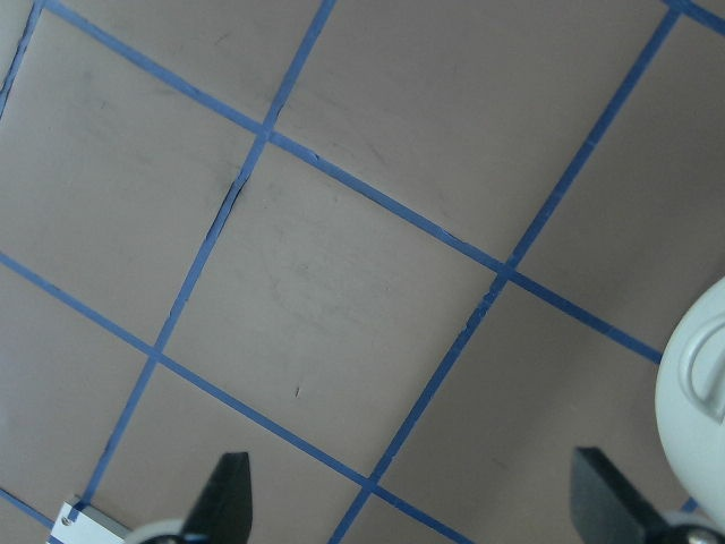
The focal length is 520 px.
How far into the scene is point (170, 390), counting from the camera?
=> 513 millimeters
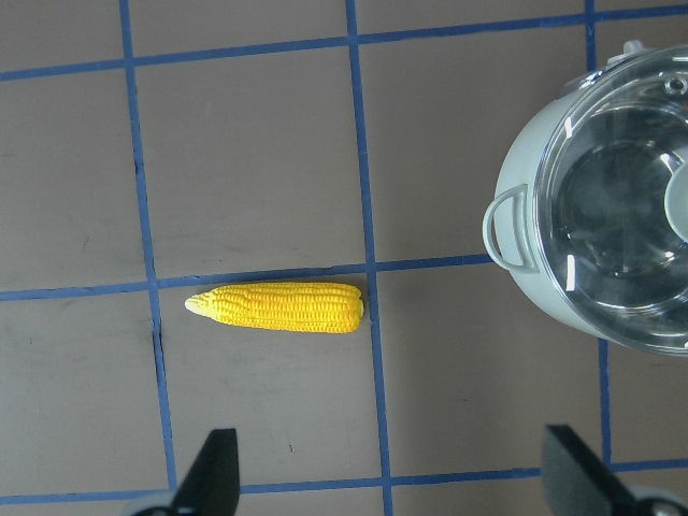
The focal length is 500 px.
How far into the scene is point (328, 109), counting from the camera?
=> 525 millimeters
